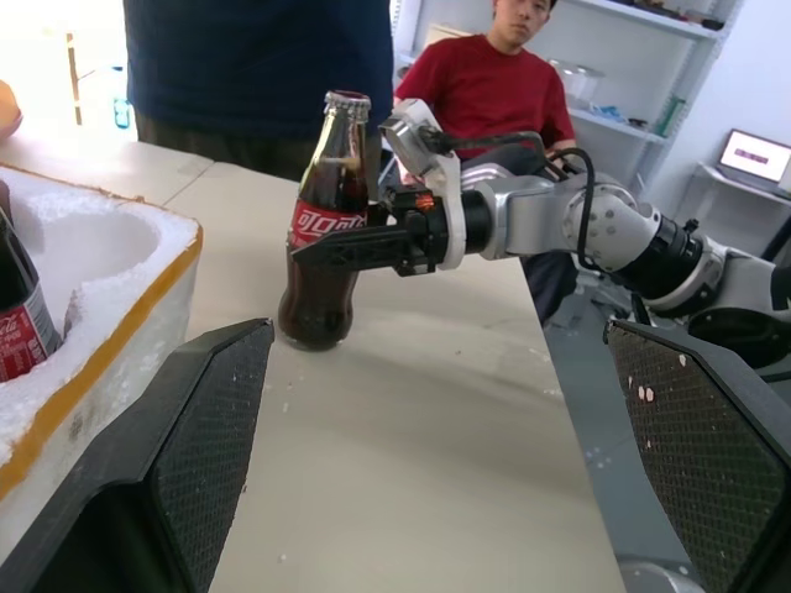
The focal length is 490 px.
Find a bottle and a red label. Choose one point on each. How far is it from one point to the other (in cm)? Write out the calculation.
Bottle: pixel (314, 314), depth ≈ 36.1 cm
Red label: pixel (312, 222), depth ≈ 33.1 cm
Difference across the image ≈ 6.3 cm
Depth difference = 36.1 - 33.1 = 3.0 cm
Straight-line distance = √(difference across the image² + depth difference²) = √(6.3² + 3.0²) = 7.0 cm
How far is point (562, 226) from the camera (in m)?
0.366
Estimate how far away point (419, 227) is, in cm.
33.2
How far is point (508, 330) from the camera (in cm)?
46.8
